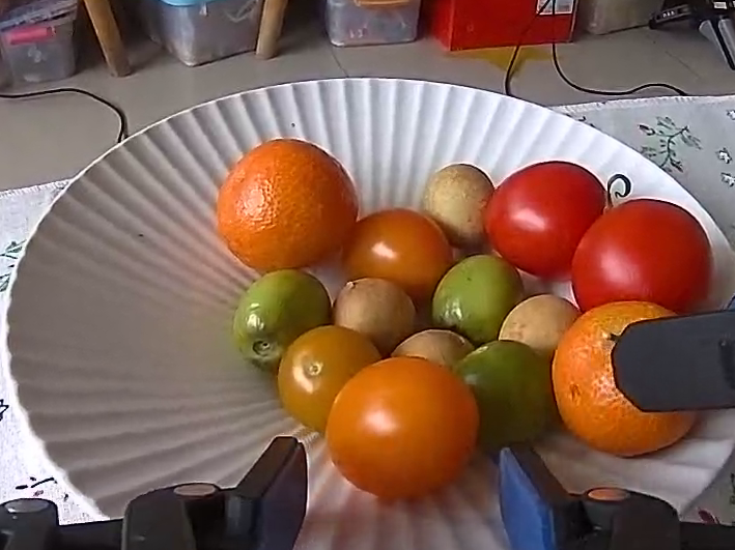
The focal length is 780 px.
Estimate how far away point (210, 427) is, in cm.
19.0
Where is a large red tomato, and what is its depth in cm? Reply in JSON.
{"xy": [646, 248], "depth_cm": 19.2}
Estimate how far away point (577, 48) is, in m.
1.216
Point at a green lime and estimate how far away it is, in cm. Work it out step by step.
Position in the image: (283, 304)
Edge pixels: (238, 347), (318, 280)
Size in the image = √((318 - 238)² + (347 - 280)²) = 104 px
True size ≈ 3.0 cm
Depth = focal length × true size / size in the image = 780 × 3.0 / 104 = 22.5 cm
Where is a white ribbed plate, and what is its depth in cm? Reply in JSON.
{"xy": [134, 387], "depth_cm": 19.0}
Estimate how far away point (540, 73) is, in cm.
113.1
